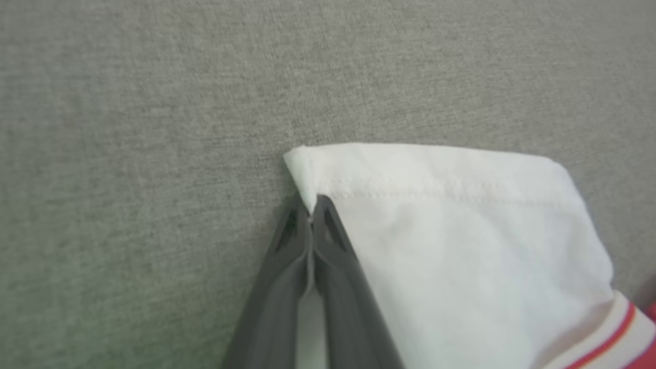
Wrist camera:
Q1. Camera-to-white sleeve at column 470, row 237 range?
Options: 11 cm | 5 cm
A1. 11 cm

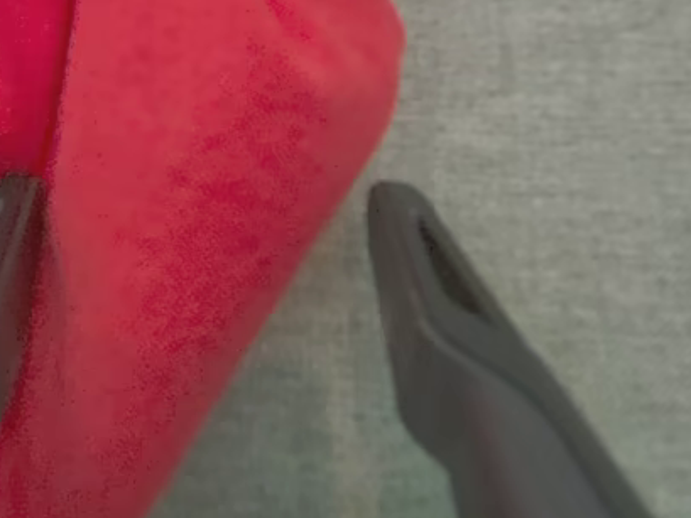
Q2. Camera-to-point column 573, row 307 range?
Options: 12 cm | 8 cm | 17 cm
A2. 12 cm

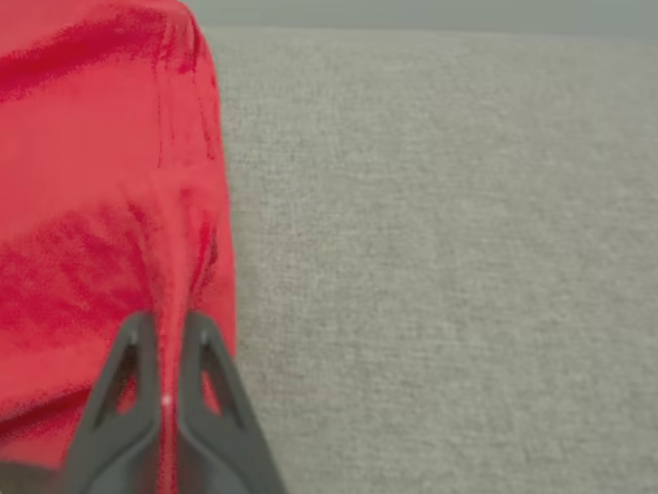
Q3. Camera-to-point column 494, row 404 range?
Options: 36 cm | 25 cm | 12 cm | 17 cm
A3. 17 cm

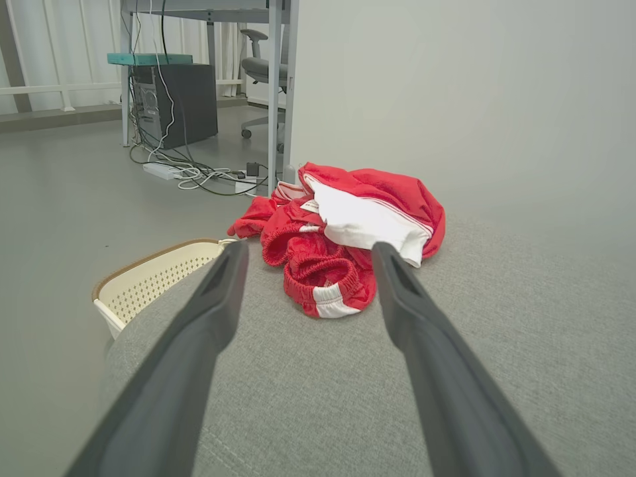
Q4. Camera-to-point column 165, row 93 range?
Options: 119 cm | 185 cm
A4. 185 cm

